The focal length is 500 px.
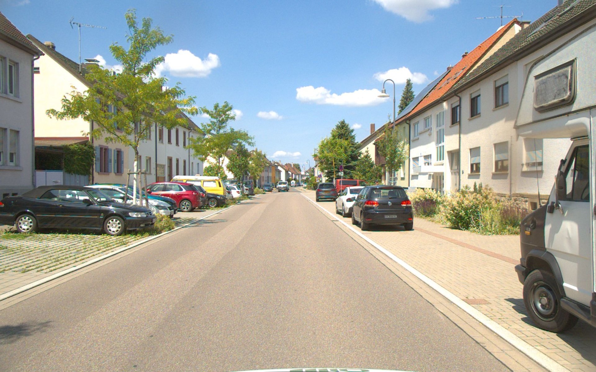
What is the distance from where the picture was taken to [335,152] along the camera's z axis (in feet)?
159

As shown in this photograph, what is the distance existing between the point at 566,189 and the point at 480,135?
72.5ft

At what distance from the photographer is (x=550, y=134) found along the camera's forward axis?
4.90 m

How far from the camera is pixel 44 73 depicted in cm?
3013

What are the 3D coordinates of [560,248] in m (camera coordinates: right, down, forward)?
(2.56, 0.62, 4.98)

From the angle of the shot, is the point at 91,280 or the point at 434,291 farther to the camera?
the point at 91,280

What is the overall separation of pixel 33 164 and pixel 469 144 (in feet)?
73.3

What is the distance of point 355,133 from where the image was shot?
261ft

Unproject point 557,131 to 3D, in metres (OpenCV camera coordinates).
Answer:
(2.42, -0.47, 4.76)

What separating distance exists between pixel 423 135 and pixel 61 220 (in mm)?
28565

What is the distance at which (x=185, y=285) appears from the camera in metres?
7.71

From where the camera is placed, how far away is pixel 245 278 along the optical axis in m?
8.23

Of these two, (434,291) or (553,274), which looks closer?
(553,274)

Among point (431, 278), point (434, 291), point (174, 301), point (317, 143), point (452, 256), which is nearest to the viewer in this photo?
point (174, 301)

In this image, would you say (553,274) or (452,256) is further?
(452,256)

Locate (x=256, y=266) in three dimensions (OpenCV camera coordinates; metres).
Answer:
(-0.86, 1.49, 9.37)

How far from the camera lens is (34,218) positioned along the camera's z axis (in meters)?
15.0

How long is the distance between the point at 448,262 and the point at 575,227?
524 cm

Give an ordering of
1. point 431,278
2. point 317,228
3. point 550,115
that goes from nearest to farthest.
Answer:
point 550,115, point 431,278, point 317,228

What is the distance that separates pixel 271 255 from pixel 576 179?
706cm

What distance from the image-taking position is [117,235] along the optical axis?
1493cm

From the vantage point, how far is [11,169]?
2163 cm

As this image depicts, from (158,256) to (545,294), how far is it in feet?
26.1
